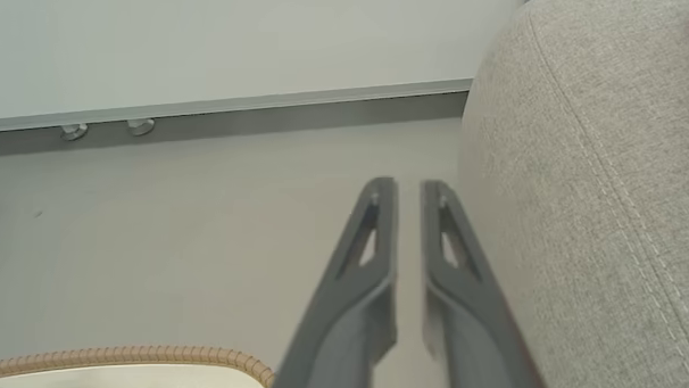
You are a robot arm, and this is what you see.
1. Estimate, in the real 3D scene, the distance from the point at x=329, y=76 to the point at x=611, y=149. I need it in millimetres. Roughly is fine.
507mm.
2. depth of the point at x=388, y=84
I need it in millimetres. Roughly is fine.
733mm.
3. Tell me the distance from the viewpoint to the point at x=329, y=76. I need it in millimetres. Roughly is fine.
725mm.
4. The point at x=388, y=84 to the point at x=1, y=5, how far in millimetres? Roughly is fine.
469mm.
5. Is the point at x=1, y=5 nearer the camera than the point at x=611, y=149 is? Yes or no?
No.
